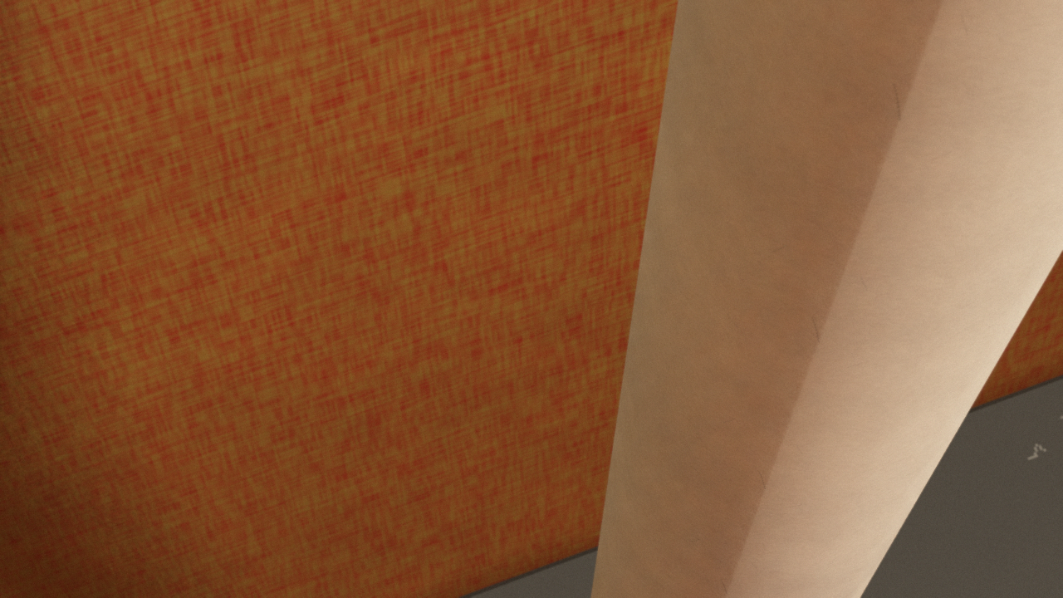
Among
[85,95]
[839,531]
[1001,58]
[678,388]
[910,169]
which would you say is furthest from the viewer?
[85,95]

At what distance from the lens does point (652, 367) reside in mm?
348

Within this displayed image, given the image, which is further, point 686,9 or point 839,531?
point 839,531

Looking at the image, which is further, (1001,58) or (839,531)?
(839,531)

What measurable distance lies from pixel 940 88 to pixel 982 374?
110mm

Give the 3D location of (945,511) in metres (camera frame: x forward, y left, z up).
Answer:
(0.849, -0.121, -0.062)

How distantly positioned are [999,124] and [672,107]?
0.057 metres

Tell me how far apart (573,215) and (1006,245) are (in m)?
0.707

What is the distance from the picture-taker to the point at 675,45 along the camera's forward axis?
0.275 metres

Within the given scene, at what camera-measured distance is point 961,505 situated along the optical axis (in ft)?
2.789

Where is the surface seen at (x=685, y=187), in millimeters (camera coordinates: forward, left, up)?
(287, -15, 11)

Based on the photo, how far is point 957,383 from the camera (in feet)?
1.047

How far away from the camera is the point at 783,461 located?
0.341m

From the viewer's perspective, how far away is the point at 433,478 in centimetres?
112.6

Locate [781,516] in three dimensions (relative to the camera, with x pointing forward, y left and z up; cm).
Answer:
(36.7, -3.2, -2.8)

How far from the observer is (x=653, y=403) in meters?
0.360

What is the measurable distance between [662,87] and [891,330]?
635 millimetres

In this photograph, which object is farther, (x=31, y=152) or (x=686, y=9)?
(x=31, y=152)

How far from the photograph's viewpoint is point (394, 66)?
2.785 ft

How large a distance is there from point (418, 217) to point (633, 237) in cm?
10.2

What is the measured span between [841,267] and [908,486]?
100 millimetres

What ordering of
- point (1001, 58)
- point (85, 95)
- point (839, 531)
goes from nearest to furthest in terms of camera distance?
point (1001, 58), point (839, 531), point (85, 95)

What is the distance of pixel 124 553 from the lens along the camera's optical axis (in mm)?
1079
